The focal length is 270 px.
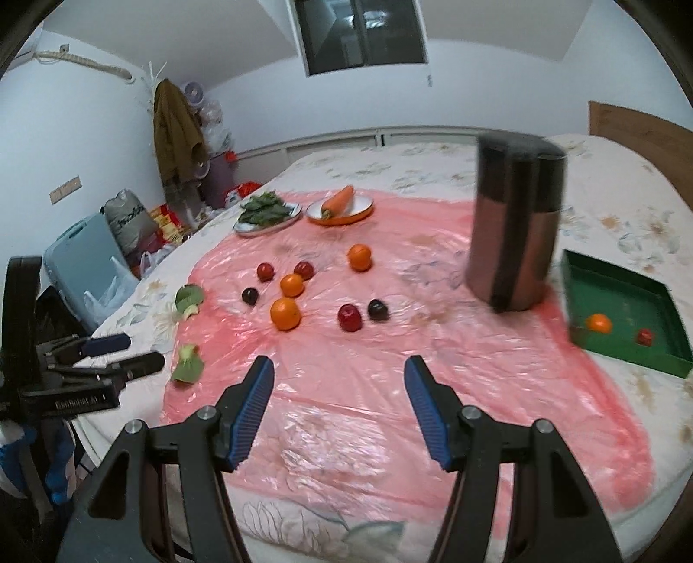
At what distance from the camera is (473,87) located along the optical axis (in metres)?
1.339

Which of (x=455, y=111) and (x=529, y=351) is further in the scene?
(x=455, y=111)

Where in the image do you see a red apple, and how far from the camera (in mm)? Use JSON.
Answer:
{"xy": [350, 318], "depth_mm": 332}

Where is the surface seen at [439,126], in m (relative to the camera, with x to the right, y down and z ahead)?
(0.754, -1.235, 1.633)

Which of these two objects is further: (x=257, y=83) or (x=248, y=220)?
(x=257, y=83)

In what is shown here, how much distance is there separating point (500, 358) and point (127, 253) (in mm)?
1809

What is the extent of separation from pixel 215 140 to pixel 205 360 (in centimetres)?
222.1

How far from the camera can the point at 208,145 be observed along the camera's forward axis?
1787 millimetres

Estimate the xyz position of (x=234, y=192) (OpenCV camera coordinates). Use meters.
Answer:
(-0.856, -0.801, 1.963)

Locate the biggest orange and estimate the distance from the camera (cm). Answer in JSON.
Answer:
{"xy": [285, 313], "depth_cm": 35.8}

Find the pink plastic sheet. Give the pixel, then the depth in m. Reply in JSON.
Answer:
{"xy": [390, 415], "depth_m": 0.223}

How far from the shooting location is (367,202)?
659 millimetres

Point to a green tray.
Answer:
(649, 361)

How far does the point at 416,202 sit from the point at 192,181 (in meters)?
1.877

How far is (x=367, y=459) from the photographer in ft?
0.630

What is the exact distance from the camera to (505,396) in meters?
0.209

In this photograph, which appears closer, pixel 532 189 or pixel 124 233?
pixel 532 189

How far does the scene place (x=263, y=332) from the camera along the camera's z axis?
356mm

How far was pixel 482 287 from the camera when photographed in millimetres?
356

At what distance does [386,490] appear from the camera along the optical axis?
16.6 centimetres

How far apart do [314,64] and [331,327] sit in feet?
7.179
